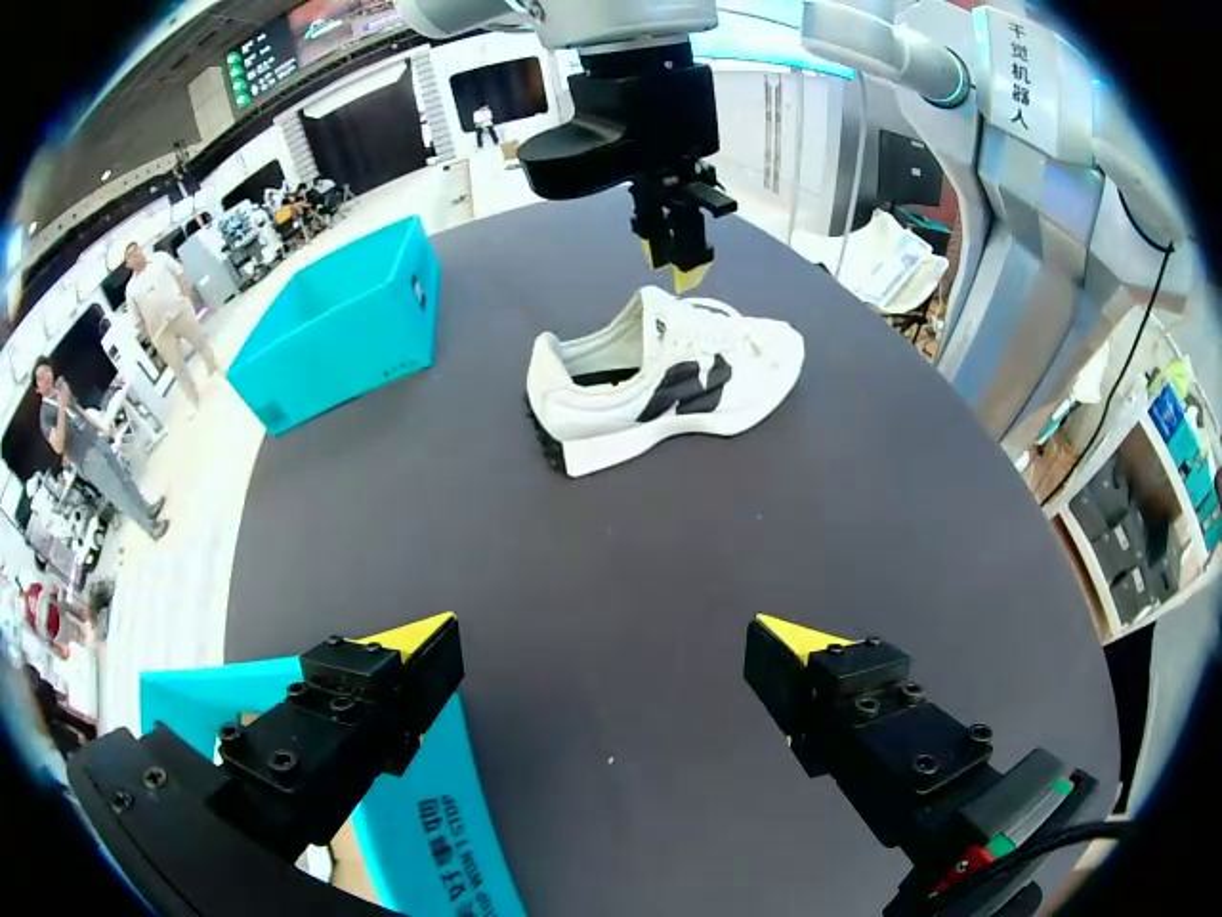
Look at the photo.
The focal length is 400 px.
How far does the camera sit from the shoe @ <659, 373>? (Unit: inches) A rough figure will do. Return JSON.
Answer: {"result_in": 12}
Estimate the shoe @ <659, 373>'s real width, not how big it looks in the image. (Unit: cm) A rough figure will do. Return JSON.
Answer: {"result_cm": 14}
